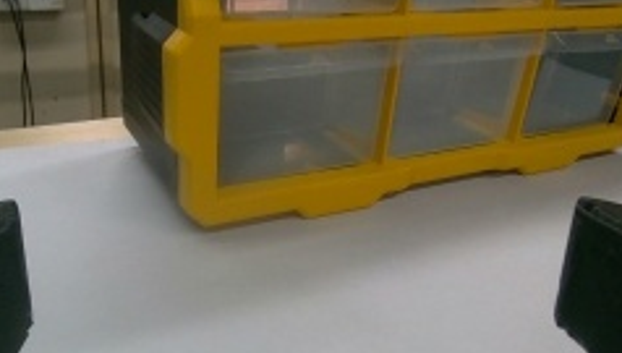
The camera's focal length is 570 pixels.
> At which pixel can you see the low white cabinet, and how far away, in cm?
The camera can't see the low white cabinet from here.
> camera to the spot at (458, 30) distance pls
35.7 cm, roughly.
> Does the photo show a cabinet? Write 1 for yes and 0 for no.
1
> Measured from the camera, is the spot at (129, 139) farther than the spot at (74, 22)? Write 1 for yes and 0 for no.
0
